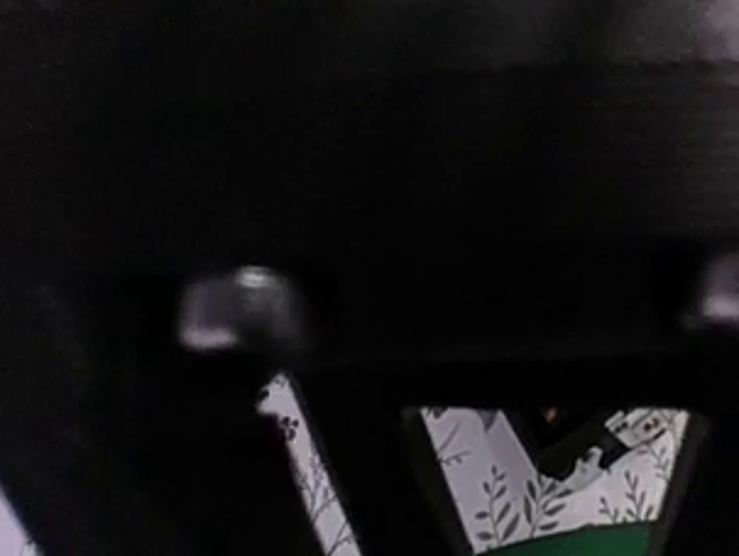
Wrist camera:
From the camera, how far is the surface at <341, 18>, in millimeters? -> It's roughly 35 mm from the lens.
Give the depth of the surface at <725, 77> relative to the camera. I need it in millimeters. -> That's 32 mm.
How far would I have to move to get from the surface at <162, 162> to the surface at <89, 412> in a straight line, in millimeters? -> Roughly 13 mm.
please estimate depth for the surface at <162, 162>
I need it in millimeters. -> 37 mm from the camera.
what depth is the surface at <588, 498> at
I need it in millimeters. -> I'd estimate 313 mm.
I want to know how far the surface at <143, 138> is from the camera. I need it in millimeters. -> Somewhere near 37 mm.
